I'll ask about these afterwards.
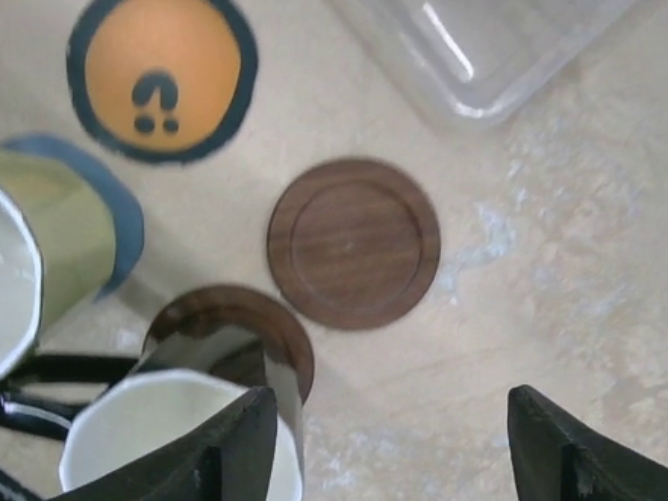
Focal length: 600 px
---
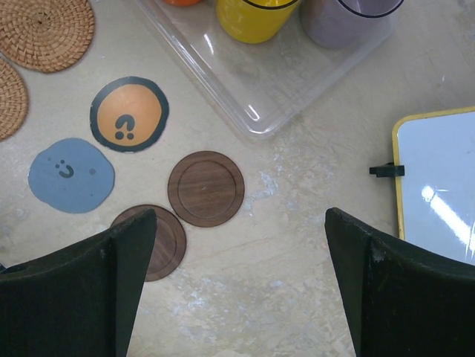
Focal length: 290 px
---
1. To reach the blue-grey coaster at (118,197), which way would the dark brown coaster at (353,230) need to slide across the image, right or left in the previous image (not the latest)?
left
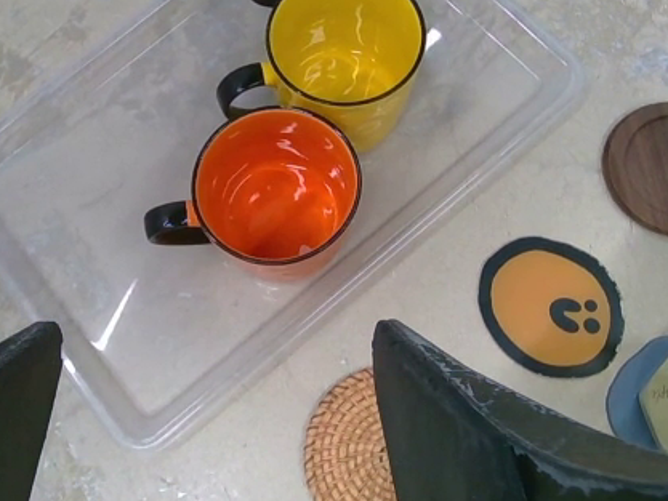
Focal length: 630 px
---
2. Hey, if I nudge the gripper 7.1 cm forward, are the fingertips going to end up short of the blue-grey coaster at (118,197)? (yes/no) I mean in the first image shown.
yes
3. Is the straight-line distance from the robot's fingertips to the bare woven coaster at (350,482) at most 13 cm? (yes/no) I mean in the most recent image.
no
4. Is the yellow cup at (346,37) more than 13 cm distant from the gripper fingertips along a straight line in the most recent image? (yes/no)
yes
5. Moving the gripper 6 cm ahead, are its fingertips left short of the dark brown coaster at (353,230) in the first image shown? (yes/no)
yes
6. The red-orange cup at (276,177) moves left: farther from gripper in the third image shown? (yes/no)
no
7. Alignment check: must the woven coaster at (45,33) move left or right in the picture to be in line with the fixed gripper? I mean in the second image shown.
right
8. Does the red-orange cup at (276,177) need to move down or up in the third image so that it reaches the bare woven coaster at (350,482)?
down
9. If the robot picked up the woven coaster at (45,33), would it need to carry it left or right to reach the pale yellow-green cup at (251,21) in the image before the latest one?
right
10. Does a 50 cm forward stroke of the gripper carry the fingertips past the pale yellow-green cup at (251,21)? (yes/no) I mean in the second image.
yes
